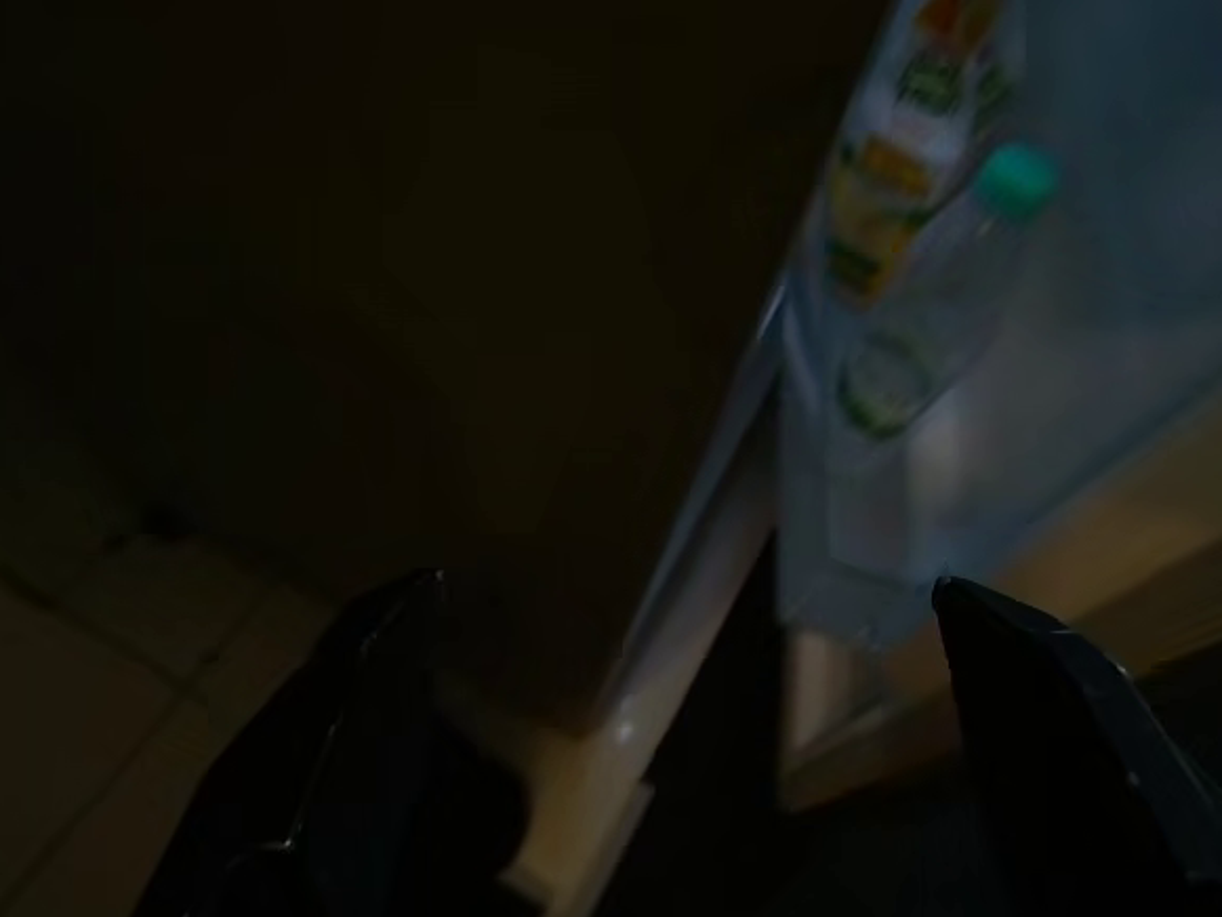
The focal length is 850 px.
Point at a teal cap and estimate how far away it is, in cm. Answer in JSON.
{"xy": [1016, 179], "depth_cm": 29.1}
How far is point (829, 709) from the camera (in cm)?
64.6
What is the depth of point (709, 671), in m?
0.76
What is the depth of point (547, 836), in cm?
68.6
